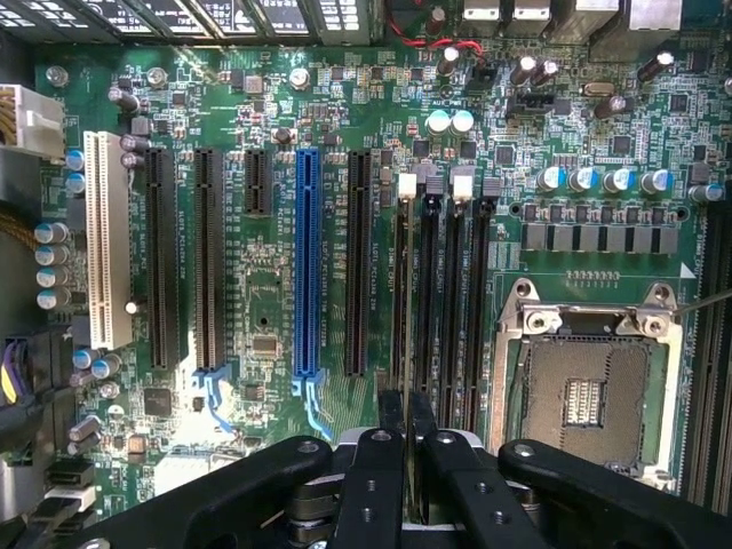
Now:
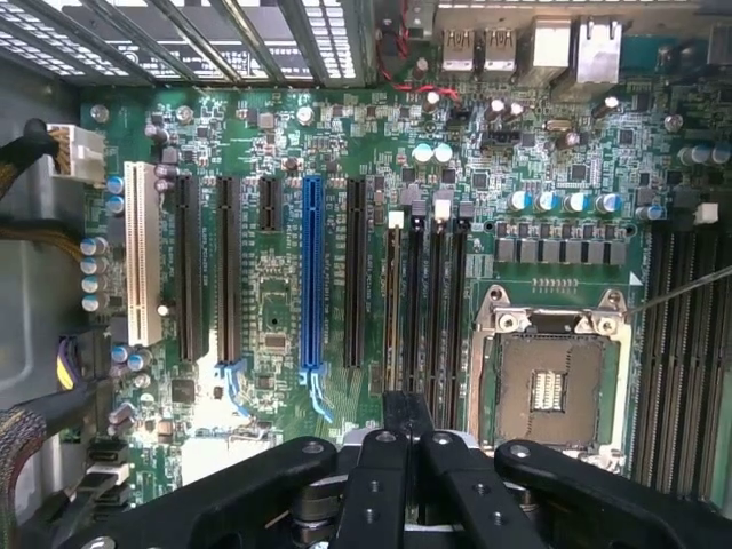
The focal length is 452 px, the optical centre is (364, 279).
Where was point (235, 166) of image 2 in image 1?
[217, 138]
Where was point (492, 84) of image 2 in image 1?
[520, 40]
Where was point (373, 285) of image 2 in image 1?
[379, 278]
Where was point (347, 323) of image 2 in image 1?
[348, 322]
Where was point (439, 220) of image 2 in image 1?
[458, 200]
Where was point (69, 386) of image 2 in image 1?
[12, 399]
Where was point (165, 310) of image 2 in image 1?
[134, 308]
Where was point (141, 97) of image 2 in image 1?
[106, 58]
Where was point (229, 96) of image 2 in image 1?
[209, 56]
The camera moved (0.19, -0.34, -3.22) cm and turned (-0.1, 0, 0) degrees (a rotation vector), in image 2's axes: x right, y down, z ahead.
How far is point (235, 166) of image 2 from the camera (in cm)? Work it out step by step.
Match in image 1: (217, 138)
Lens distortion: small
Without the rotation = (217, 138) rotated by (0.1, 0, 0) degrees = (217, 137)
Shift in y = 137 - 166 = -29 px
Pixels from centre = 137 - 279 = -142 px
Depth = (focal length * move down - pixels from centre * move ahead) / shift = (452 * (-0.34) - (-142) * (-3.22)) / (-29) = (-153.68 - 457.24) / (-29) = -610.92 / (-29) = 21.1 cm
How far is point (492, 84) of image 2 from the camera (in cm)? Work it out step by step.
Match in image 1: (520, 40)
Lens distortion: small
Without the rotation = (520, 40) rotated by (0.1, 0, 0) degrees = (520, 39)
Shift in y = 39 - 84 = -45 px
Pixels from centre = 39 - 279 = -240 px
Depth = (focal length * move down - pixels from centre * move ahead) / shift = (452 * (-0.34) - (-240) * (-3.22)) / (-45) = (-153.68 - 772.8) / (-45) = -926.48 / (-45) = 20.6 cm
